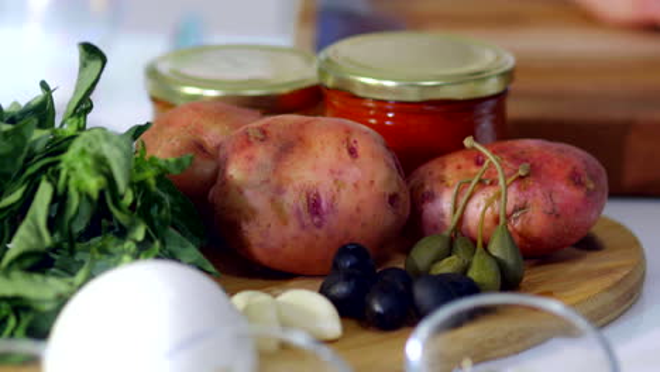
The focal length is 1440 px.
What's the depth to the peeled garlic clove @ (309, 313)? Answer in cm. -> 52.7
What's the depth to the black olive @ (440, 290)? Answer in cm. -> 52.7
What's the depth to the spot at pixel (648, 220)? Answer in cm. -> 69.3
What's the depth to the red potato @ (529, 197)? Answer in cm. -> 57.7
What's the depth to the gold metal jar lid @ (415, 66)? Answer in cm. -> 62.6
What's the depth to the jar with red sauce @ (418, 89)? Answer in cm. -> 60.6
